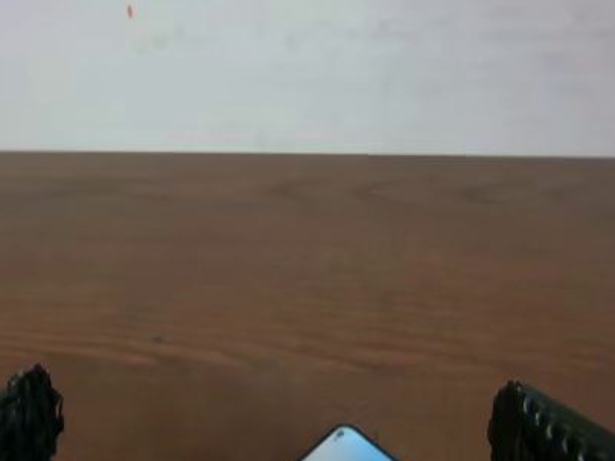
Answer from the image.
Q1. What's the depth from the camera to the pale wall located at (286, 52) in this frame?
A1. The camera is 0.56 meters from the pale wall located at (286, 52).

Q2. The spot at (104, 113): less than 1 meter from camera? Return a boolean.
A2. true

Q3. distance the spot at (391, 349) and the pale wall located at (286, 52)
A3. approx 0.37 meters

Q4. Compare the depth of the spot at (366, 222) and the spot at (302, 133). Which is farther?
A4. The spot at (302, 133) is deeper.

